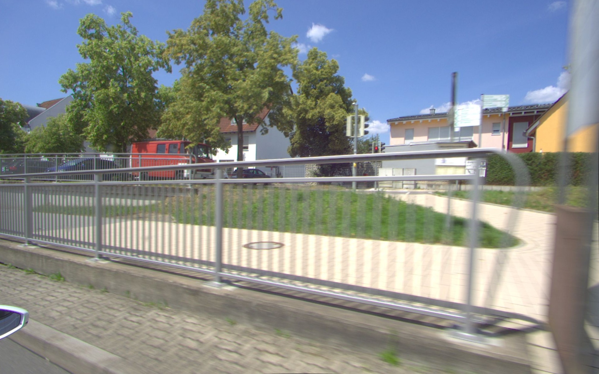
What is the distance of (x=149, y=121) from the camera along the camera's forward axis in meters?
19.2

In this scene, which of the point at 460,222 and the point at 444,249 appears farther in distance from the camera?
the point at 460,222

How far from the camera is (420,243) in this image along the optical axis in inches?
227

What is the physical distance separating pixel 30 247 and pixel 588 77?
26.2ft

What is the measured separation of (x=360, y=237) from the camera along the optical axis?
630 centimetres

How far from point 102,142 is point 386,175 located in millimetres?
18582

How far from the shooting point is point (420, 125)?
30.1m

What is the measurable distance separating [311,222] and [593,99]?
6088mm

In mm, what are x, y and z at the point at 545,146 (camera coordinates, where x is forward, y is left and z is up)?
(22285, -17869, 3222)

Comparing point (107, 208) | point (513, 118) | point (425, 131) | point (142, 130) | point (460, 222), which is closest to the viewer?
point (107, 208)

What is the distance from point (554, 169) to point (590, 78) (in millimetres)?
20702

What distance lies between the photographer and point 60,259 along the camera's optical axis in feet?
15.7

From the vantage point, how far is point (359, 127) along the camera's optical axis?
13.2 m

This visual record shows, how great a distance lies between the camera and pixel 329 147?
870 inches

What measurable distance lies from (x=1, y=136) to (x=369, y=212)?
30462mm

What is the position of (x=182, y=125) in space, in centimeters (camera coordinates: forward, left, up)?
(1423, 545, 300)

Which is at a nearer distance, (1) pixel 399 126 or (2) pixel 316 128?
(2) pixel 316 128

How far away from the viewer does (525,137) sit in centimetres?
2568

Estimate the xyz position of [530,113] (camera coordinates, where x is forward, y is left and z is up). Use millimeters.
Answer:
(25158, -18964, 6220)

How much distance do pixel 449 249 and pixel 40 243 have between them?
24.2ft

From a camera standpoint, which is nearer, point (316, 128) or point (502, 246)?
point (502, 246)

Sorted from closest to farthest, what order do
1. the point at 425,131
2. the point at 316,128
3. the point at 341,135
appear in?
the point at 341,135, the point at 316,128, the point at 425,131

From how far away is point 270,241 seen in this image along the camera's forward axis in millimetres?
6205
